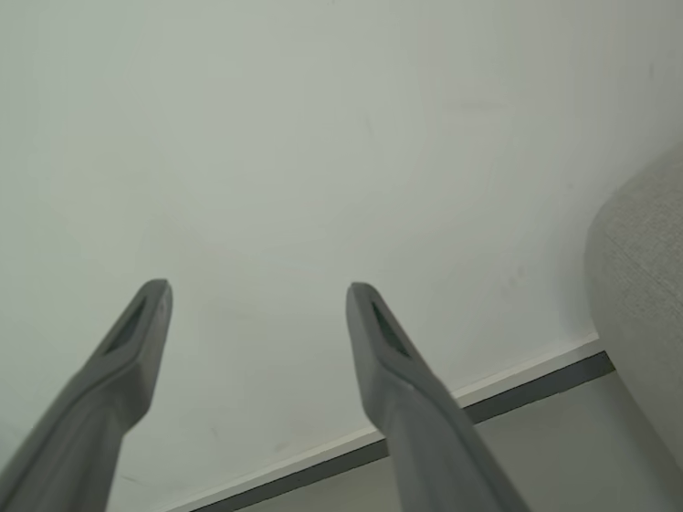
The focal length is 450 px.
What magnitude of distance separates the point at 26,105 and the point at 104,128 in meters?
0.11

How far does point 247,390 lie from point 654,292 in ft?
1.86

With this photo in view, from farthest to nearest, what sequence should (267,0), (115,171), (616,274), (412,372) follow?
(115,171), (267,0), (616,274), (412,372)

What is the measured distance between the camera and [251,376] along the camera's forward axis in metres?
0.71

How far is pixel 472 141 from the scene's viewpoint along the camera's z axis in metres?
0.54

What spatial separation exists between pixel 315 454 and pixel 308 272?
1.188 feet

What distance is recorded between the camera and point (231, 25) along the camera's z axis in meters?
0.48

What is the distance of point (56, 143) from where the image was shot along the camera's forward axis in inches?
21.29

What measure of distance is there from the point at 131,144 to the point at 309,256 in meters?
0.28

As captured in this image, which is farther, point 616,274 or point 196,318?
point 196,318

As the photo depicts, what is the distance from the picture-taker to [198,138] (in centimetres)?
53.8

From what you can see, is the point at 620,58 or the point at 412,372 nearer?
the point at 412,372

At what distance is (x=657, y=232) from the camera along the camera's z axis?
35.4cm

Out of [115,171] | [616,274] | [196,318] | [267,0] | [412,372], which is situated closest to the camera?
[412,372]

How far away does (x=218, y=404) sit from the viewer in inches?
29.00

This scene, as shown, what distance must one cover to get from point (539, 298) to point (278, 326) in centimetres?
35.8

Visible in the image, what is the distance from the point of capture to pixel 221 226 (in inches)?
23.25

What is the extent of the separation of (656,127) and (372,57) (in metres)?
0.32

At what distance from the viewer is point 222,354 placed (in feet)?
2.25

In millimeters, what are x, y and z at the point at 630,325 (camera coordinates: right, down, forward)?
(213, 52, 366)

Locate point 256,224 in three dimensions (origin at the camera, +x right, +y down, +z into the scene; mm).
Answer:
(-118, -42, 589)

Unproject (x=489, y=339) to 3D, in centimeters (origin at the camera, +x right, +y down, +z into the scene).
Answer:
(20.3, 11.8, 66.3)

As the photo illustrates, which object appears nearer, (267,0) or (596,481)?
(267,0)
